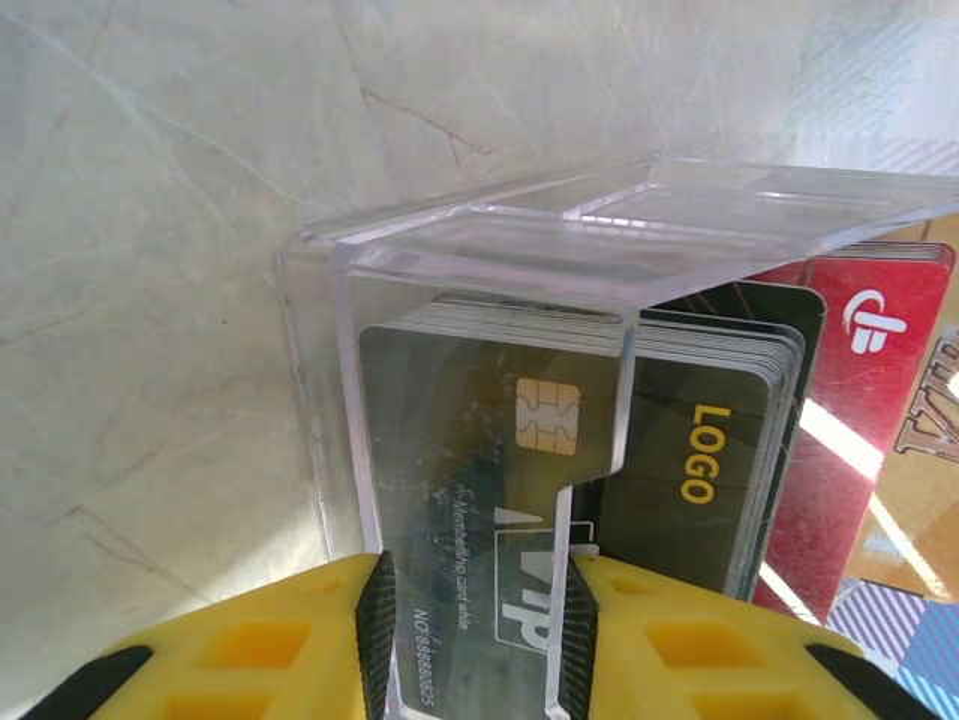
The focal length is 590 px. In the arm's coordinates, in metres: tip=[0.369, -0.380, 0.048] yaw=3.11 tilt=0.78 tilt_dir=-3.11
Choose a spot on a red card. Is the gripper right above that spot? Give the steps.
Red card: pixel (877, 374)
Going straight down, the gripper lands at: (476, 584)
Offset right in the picture: about 0.056 m
Offset up in the picture: about 0.030 m
Picture right, in the arm's axes = (cos(yaw), sin(yaw)) = (cos(3.11), sin(3.11)) = (-1.000, 0.032)
Picture up, in the arm's axes = (-sin(yaw), cos(yaw)) = (-0.032, -1.000)
Move = offset right * picture right + offset up * picture up = 0.056 * (-1.000, 0.032) + 0.030 * (-0.032, -1.000) = (-0.057, -0.028) m
Goal = tip + move = (0.369, -0.380) + (-0.057, -0.028) = (0.312, -0.408) m
Length of the move = sqrt((-0.057)^2 + (-0.028)^2) = 0.064 m
Lined up (within 0.02 m)? 0.064 >= 0.02, so no
